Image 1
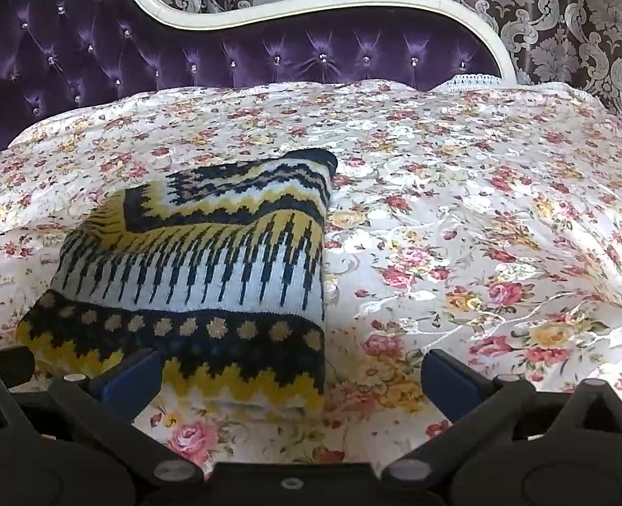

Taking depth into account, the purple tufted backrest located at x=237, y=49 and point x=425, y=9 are 0.389 metres apart.
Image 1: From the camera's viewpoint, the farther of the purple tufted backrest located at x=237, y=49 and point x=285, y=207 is the purple tufted backrest located at x=237, y=49.
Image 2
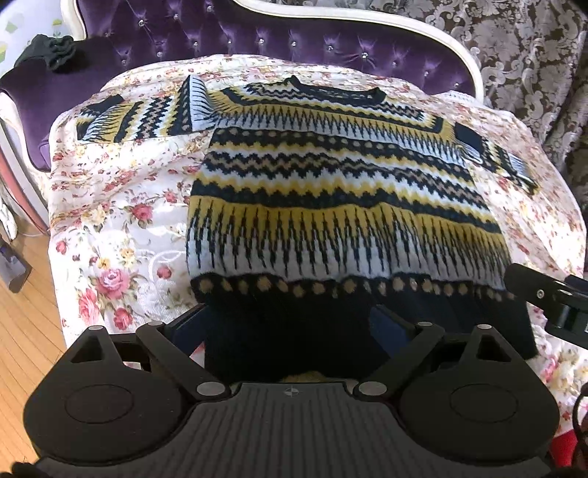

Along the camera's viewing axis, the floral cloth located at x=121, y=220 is 0.202 metres out.
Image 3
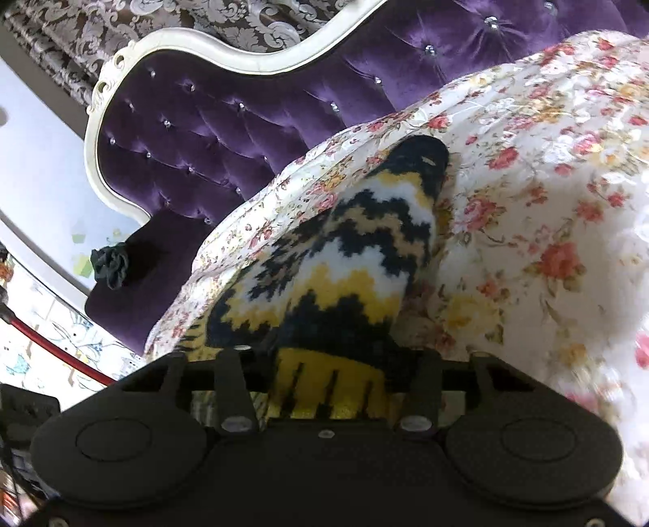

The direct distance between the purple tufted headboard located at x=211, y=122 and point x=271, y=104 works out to 0.138 metres.
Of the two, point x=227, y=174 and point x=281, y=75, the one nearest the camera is point x=281, y=75.
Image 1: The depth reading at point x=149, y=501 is 0.047 metres.
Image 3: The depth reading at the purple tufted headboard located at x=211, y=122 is 0.519 metres.
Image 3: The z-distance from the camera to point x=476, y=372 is 0.076 metres.
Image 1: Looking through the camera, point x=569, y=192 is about 0.375 metres away.
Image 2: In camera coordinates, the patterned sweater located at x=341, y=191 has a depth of 0.272 metres.
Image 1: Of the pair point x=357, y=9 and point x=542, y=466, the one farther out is point x=357, y=9.
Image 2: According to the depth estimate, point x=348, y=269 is 0.220 metres from the camera.
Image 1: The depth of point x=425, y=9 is 0.658 metres.
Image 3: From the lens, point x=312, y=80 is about 0.419 metres away.
